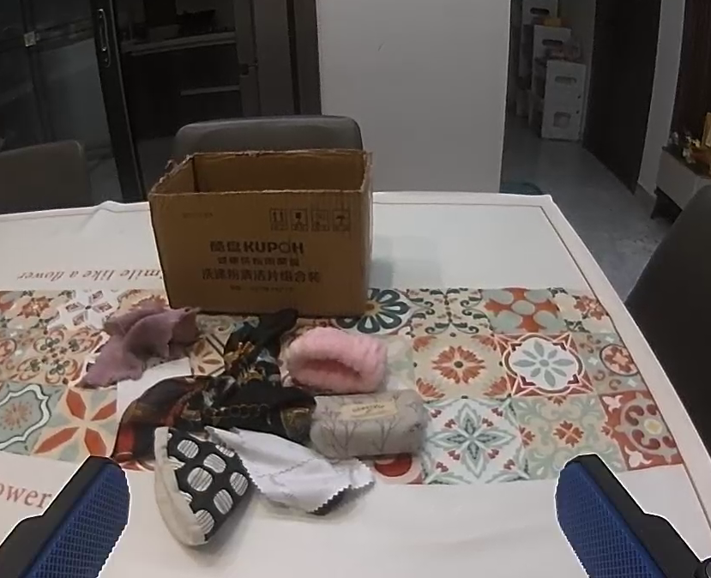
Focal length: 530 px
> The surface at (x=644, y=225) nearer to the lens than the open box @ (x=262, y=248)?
no
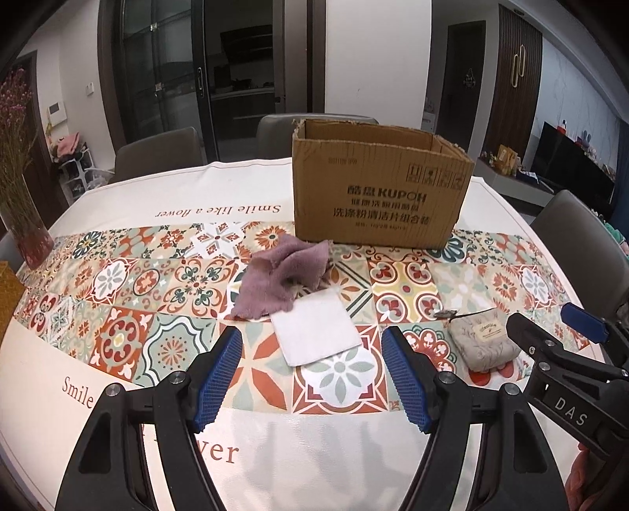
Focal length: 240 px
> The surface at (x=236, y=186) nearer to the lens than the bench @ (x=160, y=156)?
yes
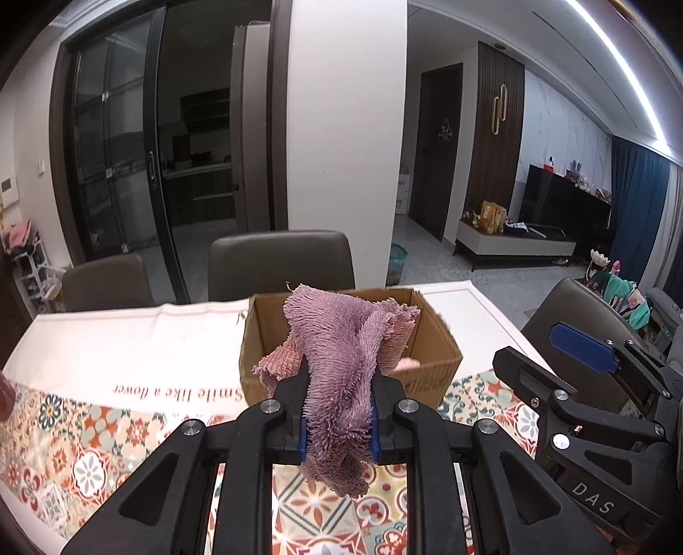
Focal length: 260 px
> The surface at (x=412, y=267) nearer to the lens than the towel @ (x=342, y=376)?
no
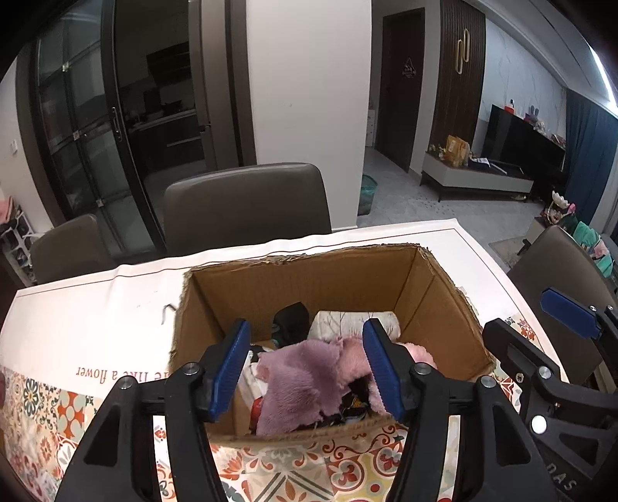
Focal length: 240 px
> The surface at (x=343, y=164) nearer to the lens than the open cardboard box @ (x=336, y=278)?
no
